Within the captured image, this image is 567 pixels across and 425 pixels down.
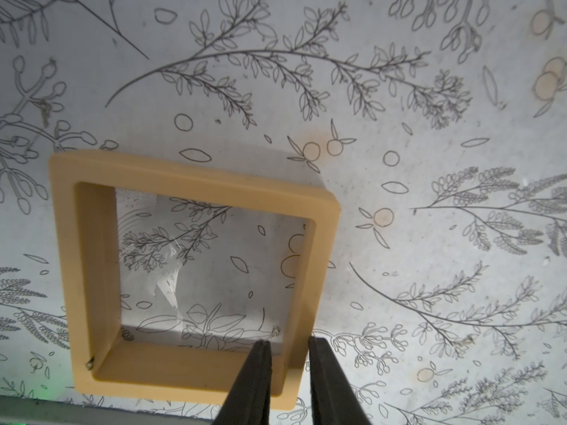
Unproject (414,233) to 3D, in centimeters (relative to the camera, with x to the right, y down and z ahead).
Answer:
(5.8, 0.9, 10.4)

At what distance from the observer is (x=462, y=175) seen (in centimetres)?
9.7

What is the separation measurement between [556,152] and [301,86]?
0.11 m

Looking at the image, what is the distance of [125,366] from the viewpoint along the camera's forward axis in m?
0.10

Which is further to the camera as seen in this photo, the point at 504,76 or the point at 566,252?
the point at 566,252

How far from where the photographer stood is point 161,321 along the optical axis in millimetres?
112

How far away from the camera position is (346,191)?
0.10 metres

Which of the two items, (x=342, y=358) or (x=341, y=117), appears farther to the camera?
(x=342, y=358)

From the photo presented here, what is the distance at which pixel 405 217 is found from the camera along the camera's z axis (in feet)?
0.33

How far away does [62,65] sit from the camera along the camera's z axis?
8.3cm

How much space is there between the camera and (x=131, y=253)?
102 mm

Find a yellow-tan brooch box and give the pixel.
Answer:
(178, 176)

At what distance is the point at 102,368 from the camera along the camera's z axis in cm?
10.1

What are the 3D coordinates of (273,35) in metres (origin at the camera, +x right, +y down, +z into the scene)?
(-0.003, -0.057, 0.082)

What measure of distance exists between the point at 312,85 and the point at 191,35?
0.04 m

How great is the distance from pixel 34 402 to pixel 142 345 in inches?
2.78

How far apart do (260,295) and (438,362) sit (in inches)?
4.00
